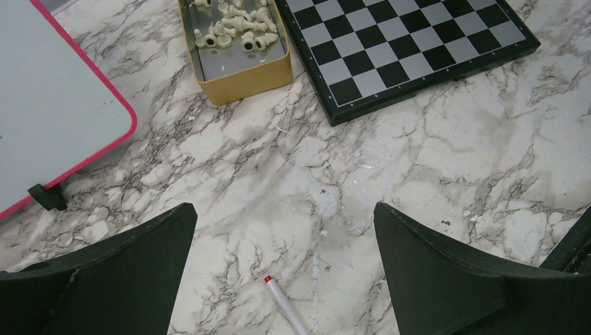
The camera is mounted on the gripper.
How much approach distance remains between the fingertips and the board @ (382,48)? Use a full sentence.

The along-axis distance from the fingertips to the board @ (382,48) works out to 28.4 centimeters.

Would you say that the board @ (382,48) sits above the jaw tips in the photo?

Yes.

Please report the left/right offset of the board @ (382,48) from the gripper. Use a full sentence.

To be in line with the board @ (382,48), the fingertips should slide 11.8 centimeters to the right.

